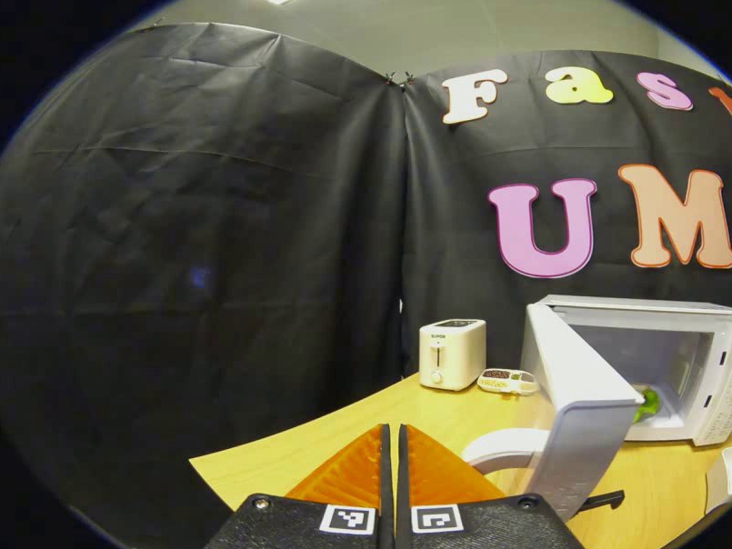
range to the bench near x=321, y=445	14in
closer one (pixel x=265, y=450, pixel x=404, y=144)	pixel x=265, y=450
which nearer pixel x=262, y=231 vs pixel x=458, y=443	pixel x=458, y=443
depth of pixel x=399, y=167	38in
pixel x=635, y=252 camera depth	18in
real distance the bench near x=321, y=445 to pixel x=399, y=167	38in
